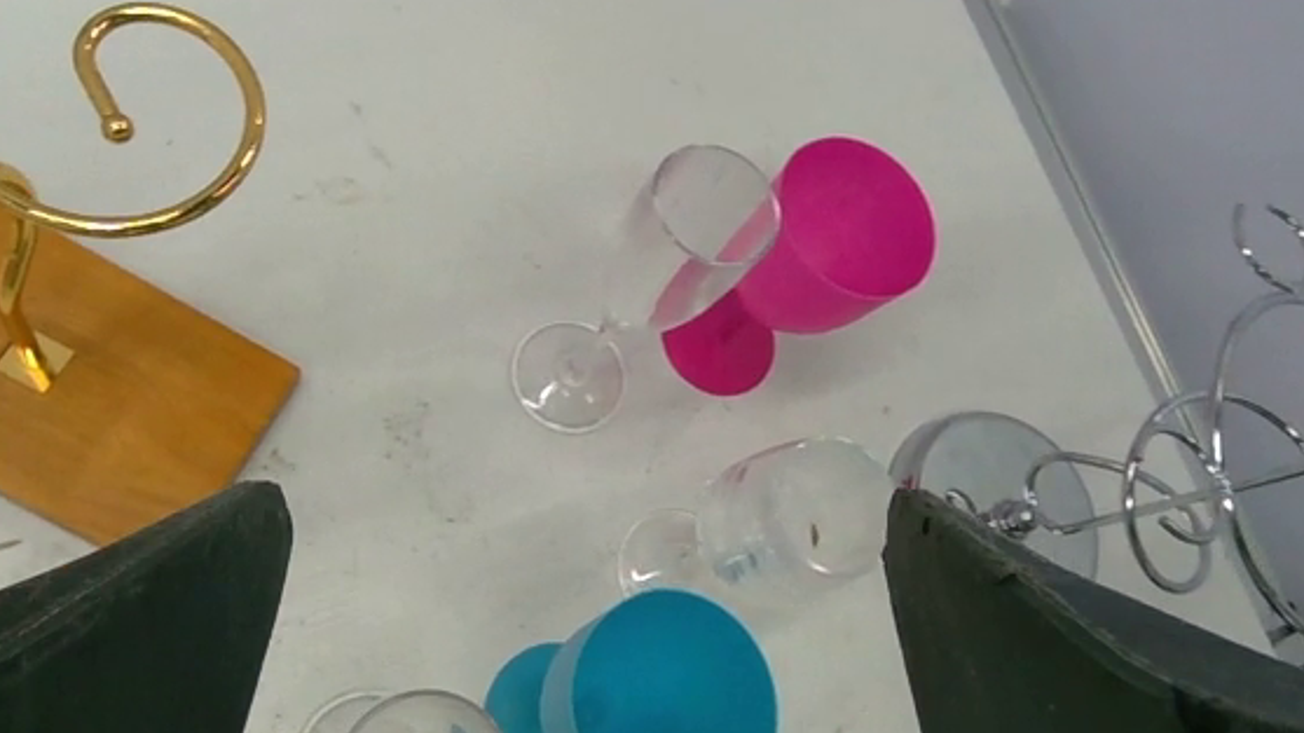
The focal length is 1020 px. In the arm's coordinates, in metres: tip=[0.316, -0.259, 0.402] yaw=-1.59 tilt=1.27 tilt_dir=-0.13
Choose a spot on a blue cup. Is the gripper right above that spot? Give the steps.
Blue cup: pixel (635, 706)
Going straight down, the gripper lands at: (341, 693)
Offset right in the image ≈ 0.092 m
Offset up in the image ≈ -0.012 m
Image right, in the arm's axes = (cos(yaw), sin(yaw)) = (cos(-1.59), sin(-1.59)) = (-0.019, -1.000)
Image up, in the arm's axes = (-sin(yaw), cos(yaw)) = (1.000, -0.019)
Move = offset right × image right + offset up × image up = 0.092 × (-0.019, -1.000) + (-0.012) × (1.000, -0.019) = (-0.014, -0.092) m
Goal = tip + move = (0.316, -0.259) + (-0.014, -0.092) = (0.302, -0.351) m
Distance to move = √((-0.014)² + (-0.092)²) = 0.093 m
Lined up (within 0.02 m)? 0.093 ≥ 0.02, so no
